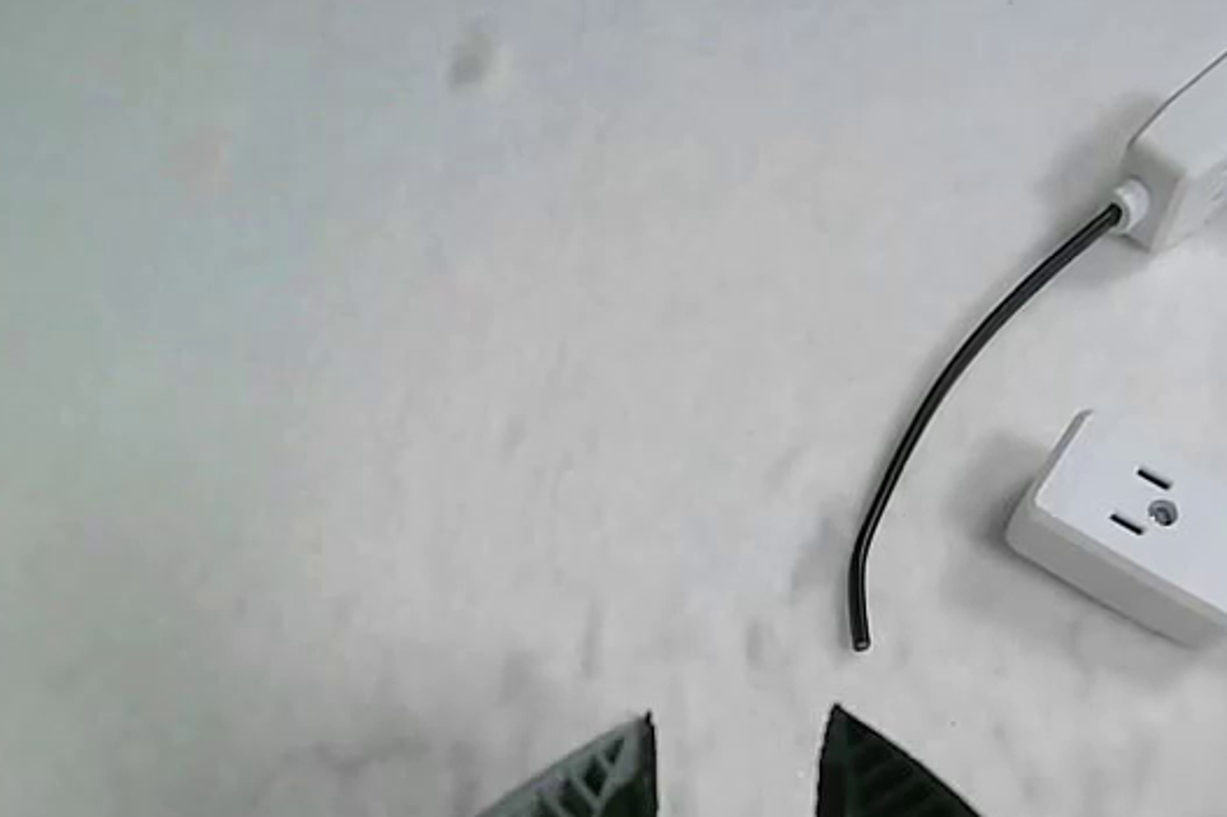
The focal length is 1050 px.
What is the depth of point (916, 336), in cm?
25.7
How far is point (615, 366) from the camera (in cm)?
26.0
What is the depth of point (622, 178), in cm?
28.8
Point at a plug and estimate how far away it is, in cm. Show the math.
Pixel: (1179, 552)
Edge pixels: (1127, 616), (1204, 475)
Size in pixels = √((1204 - 1127)² + (616 - 475)²) = 161 px
Physical size ≈ 3.2 cm
Depth = focal length · physical size / size in pixels = 1050 · 3.2 / 161 = 20.9 cm
